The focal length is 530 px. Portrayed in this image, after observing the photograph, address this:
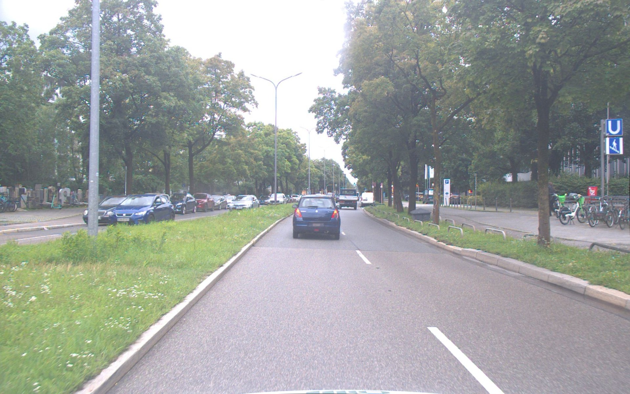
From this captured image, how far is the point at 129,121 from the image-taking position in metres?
39.1

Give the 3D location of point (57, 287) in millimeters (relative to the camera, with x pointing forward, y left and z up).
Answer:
(7099, 3514, -1196)

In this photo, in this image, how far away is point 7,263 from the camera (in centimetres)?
1007

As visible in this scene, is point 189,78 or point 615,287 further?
point 189,78

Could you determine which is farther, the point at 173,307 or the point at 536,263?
the point at 536,263

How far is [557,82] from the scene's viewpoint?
1208cm

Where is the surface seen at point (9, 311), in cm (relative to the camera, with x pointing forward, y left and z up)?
(588, 345, -124)

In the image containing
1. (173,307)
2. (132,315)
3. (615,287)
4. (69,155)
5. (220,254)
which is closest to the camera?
(132,315)

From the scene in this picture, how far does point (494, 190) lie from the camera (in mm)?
54300

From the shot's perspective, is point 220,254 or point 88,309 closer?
point 88,309

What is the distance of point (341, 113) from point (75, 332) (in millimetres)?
37189

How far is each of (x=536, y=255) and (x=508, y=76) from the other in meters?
4.43

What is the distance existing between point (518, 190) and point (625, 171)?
9679mm

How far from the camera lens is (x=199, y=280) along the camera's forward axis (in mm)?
8718

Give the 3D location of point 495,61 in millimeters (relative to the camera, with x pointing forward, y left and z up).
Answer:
(11378, -3774, 2701)

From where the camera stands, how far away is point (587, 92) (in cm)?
1353

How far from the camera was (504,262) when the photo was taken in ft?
40.1

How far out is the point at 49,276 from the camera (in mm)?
7844

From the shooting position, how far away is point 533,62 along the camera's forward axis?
38.7 ft

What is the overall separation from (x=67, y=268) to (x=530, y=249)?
10.1m

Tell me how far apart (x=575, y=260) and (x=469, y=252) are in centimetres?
410

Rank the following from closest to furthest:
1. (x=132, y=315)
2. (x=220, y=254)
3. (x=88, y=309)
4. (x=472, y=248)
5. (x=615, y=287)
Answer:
(x=132, y=315), (x=88, y=309), (x=615, y=287), (x=220, y=254), (x=472, y=248)

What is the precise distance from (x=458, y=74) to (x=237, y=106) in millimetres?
42944
